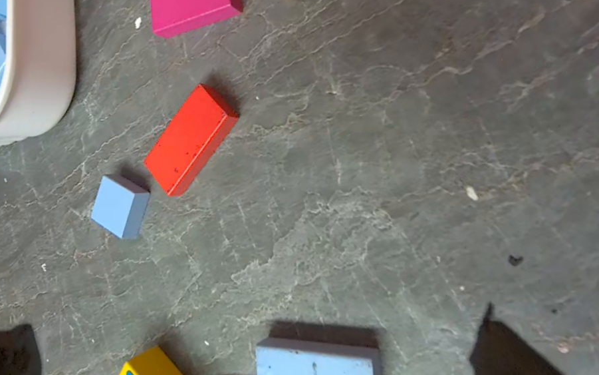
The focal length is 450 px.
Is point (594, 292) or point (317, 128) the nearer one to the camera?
point (594, 292)

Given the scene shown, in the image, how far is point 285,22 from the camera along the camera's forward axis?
252 millimetres

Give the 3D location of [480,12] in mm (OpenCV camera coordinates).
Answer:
(86, -79, 215)

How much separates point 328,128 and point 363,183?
0.107 feet

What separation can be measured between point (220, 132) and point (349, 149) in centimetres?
7.5

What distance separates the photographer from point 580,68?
0.20m

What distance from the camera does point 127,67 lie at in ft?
0.97

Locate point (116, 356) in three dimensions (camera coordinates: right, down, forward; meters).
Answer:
(-0.120, 0.099, 0.301)

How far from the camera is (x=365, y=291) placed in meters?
0.24

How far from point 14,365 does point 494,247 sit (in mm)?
191

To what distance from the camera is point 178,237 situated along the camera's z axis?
281mm

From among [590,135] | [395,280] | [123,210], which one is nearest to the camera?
[590,135]

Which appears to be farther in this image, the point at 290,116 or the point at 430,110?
the point at 290,116

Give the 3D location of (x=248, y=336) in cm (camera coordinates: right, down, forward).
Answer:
(-3.0, 7.4, 26.4)

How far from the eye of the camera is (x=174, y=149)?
26.4cm

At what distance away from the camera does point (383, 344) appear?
0.24 meters

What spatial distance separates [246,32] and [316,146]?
8.0 cm

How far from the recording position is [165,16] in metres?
0.27

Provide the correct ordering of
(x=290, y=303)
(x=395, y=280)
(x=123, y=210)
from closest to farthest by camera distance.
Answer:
(x=395, y=280)
(x=290, y=303)
(x=123, y=210)

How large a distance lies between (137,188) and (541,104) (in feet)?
0.75

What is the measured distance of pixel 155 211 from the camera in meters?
0.29

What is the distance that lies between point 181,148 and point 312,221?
0.09 m

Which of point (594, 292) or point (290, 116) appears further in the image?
point (290, 116)
